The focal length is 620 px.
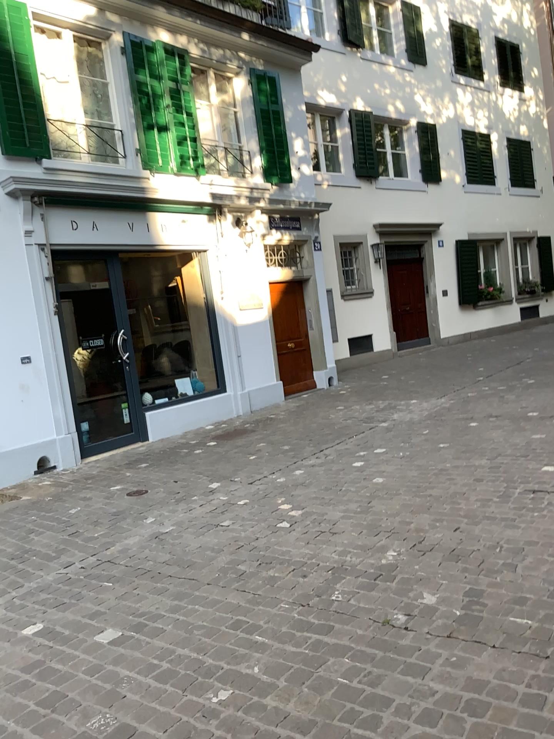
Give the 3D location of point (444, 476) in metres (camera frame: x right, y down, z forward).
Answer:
(1.32, 0.90, 4.81)

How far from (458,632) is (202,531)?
7.36ft

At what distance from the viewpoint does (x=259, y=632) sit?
274cm

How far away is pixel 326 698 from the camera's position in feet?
7.19

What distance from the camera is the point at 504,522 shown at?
11.9 ft

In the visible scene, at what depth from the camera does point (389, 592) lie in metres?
2.96

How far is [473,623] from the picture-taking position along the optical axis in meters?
2.57

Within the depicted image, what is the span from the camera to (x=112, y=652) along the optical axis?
9.08ft

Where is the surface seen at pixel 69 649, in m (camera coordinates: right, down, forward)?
(-0.96, 1.34, 2.86)

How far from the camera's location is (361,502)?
14.7ft

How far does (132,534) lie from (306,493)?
138 cm

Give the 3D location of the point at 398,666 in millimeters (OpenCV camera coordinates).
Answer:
(463, 1154, 2330)

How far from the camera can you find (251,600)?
309 centimetres

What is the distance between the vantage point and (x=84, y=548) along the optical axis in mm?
4301

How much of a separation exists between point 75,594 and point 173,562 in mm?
592
